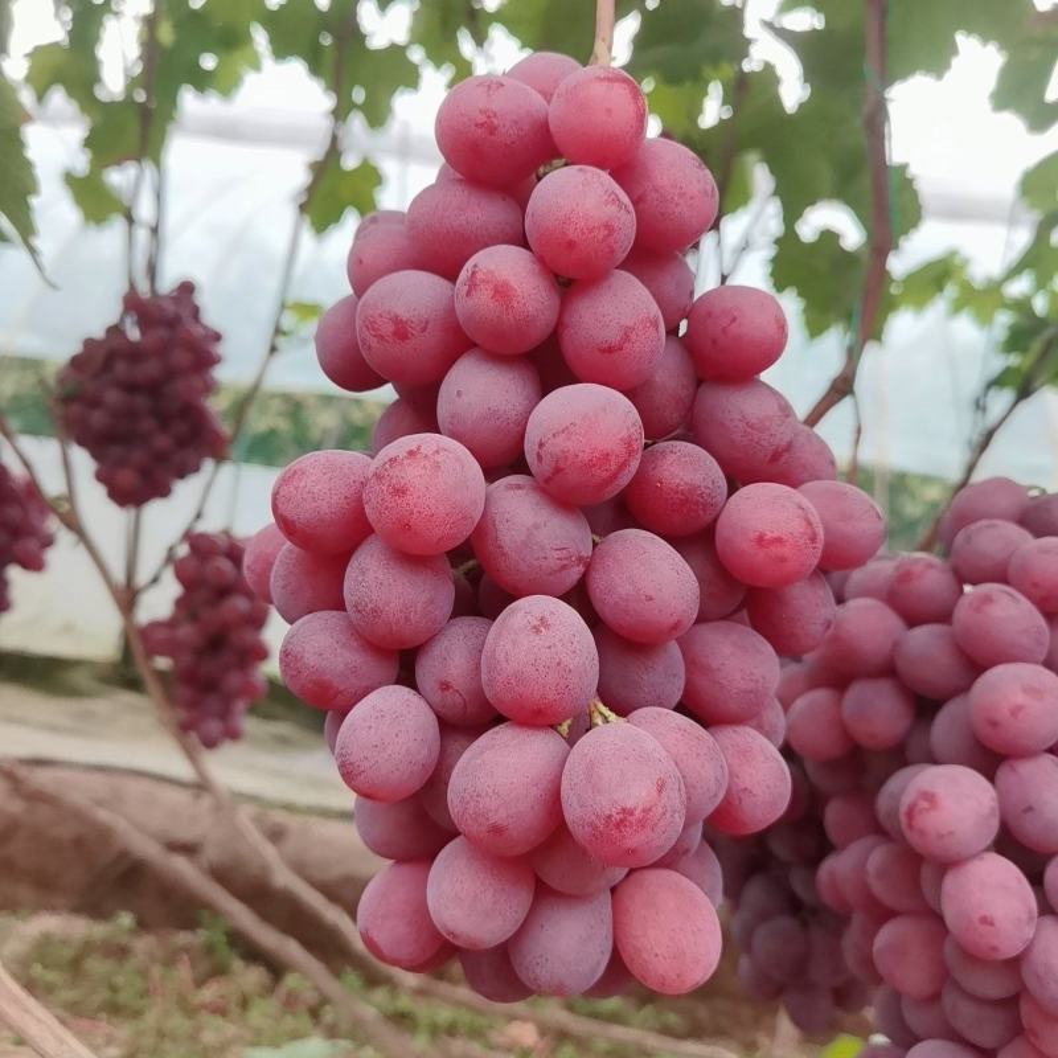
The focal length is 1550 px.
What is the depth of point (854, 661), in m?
0.447
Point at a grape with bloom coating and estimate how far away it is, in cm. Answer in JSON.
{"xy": [623, 795], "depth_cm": 31.5}
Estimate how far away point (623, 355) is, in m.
0.345
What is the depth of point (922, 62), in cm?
49.3
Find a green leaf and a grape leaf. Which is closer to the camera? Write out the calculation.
Green leaf: at (819, 278), depth ≈ 58.9 cm
Grape leaf: at (341, 193), depth ≈ 75.5 cm
Comparison: 58.9 < 75.5
Answer: green leaf
